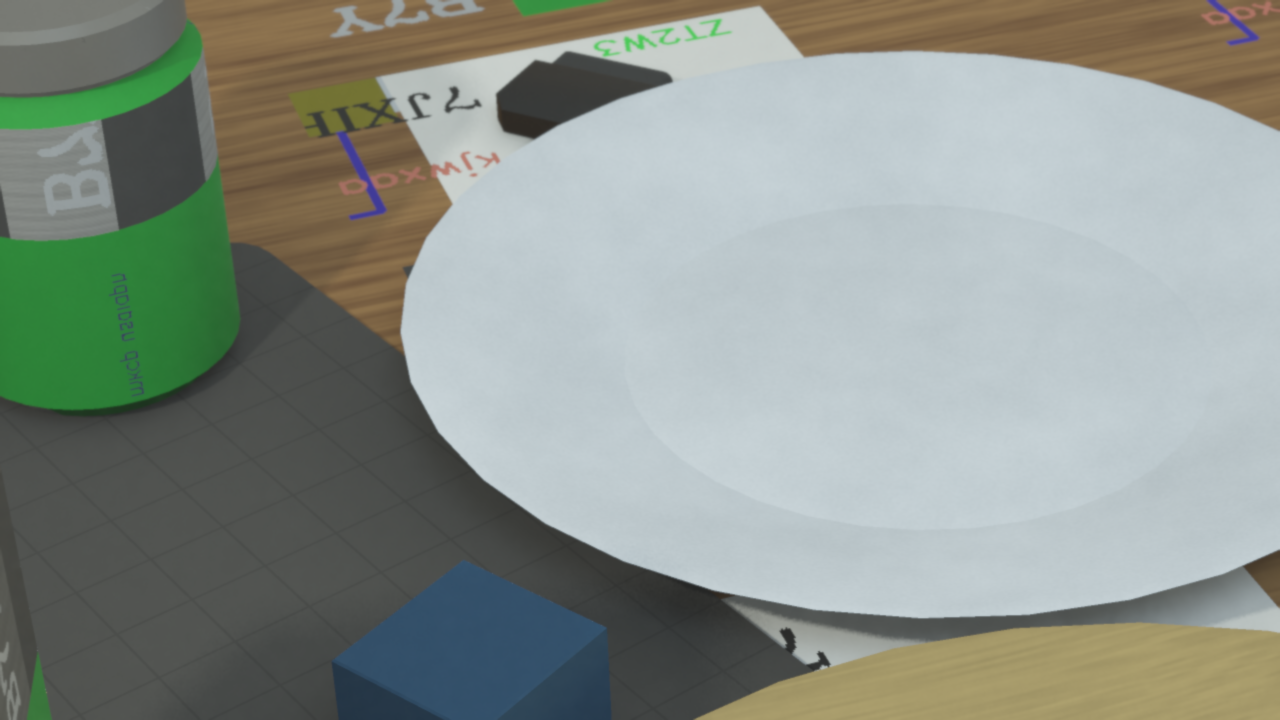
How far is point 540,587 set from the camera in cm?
55.2

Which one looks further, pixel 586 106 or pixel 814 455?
pixel 586 106

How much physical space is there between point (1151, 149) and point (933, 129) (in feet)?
0.179

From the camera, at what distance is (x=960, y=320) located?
0.626 meters

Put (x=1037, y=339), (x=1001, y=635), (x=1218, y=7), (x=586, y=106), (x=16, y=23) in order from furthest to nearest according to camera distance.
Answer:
(x=1218, y=7) → (x=586, y=106) → (x=1037, y=339) → (x=16, y=23) → (x=1001, y=635)

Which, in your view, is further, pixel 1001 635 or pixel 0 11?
pixel 0 11

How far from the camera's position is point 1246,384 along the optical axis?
596 mm

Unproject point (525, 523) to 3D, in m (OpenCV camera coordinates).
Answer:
(-0.024, 0.034, 0.570)

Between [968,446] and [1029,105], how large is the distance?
0.132 meters

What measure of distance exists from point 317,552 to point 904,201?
186 millimetres

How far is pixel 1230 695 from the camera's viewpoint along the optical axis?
494 millimetres

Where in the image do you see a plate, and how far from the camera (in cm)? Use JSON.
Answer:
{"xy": [876, 333], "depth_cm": 62.2}

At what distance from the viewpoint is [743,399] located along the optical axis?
0.602m

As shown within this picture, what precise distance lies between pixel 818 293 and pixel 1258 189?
0.108 m

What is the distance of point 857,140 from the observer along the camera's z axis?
2.239ft

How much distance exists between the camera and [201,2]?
2.576ft

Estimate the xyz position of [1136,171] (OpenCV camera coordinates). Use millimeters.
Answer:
(121, -46, 664)

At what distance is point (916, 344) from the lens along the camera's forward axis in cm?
61.8
